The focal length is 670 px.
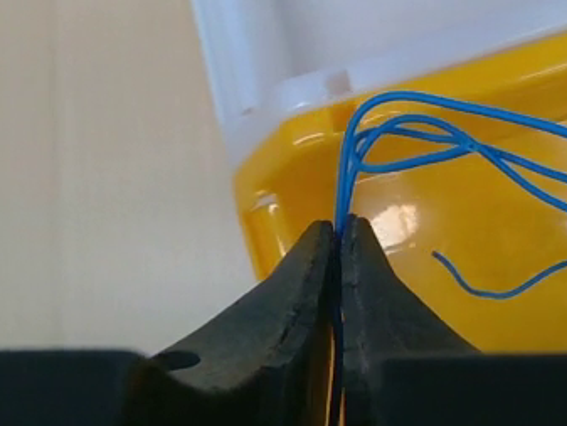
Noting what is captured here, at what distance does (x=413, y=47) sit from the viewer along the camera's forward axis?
166 mm

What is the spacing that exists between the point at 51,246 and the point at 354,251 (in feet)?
0.682

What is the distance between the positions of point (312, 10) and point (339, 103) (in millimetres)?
92

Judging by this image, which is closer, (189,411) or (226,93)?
(189,411)

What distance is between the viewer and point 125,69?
28.5cm

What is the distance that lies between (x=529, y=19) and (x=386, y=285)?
91mm

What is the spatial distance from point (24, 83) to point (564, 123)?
0.748ft

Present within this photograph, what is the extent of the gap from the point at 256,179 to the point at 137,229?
94mm

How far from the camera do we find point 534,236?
0.222 meters

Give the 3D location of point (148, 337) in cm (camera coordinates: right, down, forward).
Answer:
(-5.3, 4.9, 27.9)

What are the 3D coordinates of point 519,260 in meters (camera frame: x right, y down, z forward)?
(0.081, 0.016, 0.223)

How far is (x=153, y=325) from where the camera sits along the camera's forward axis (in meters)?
0.278

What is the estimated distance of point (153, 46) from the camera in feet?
0.919

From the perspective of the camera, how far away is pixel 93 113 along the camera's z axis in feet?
0.951

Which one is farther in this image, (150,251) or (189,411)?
(150,251)

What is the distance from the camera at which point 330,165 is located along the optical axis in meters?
0.190

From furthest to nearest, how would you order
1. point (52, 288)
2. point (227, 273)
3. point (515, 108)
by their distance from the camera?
point (52, 288) → point (227, 273) → point (515, 108)

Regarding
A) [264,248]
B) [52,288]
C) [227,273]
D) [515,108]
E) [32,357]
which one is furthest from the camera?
[52,288]

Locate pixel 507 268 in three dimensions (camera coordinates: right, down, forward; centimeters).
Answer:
(7.7, 1.9, 22.5)

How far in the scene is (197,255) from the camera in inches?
10.69

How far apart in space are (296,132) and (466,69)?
4.8cm

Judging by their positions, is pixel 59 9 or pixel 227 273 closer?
pixel 227 273

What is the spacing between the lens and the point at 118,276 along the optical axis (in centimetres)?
28.4
